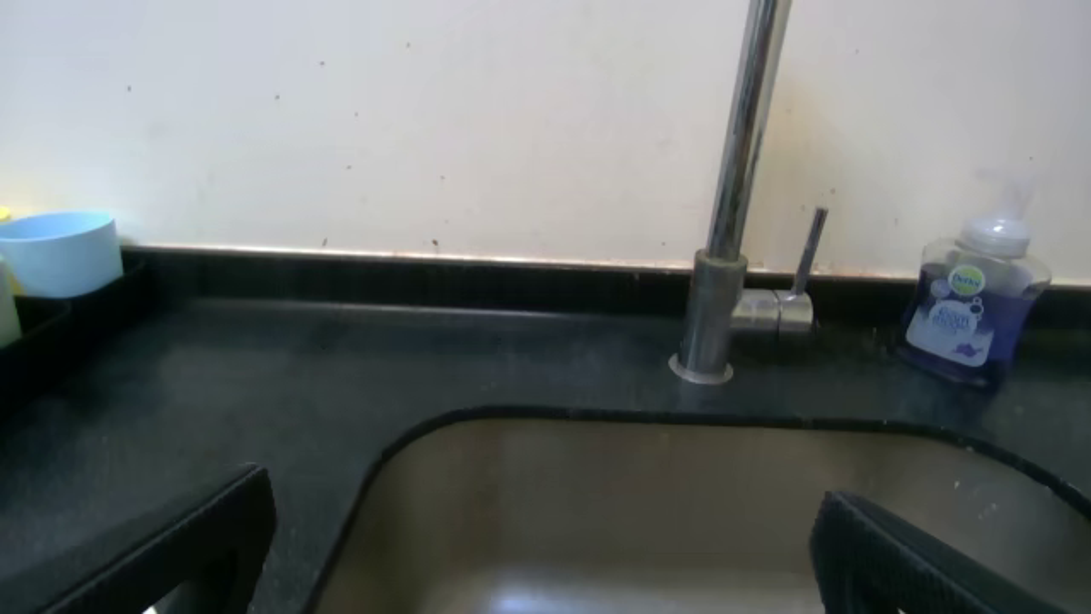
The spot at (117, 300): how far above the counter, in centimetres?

Around 2.5 centimeters.

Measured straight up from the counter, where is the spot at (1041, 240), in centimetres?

Around 7.9 centimeters.

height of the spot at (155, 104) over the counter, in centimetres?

Around 16.7 centimeters.

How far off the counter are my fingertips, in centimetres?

Around 17.1 centimeters.

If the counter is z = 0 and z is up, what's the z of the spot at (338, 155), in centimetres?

Around 13.1 centimeters.

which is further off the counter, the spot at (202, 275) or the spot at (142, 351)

The spot at (202, 275).

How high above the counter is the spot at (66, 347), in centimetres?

Around 1.8 centimeters.

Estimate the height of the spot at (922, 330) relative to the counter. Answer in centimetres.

Around 2.8 centimeters.

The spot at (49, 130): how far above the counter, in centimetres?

Around 14.4 centimeters.

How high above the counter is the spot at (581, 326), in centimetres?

Around 0.0 centimeters.

